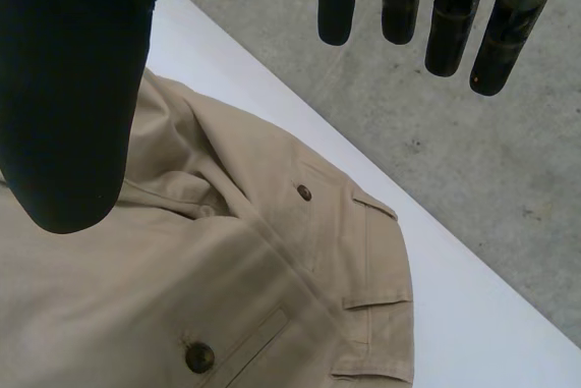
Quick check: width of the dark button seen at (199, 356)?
1.6 cm

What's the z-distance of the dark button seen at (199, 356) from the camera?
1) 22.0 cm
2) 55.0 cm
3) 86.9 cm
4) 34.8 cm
1) 22.0 cm

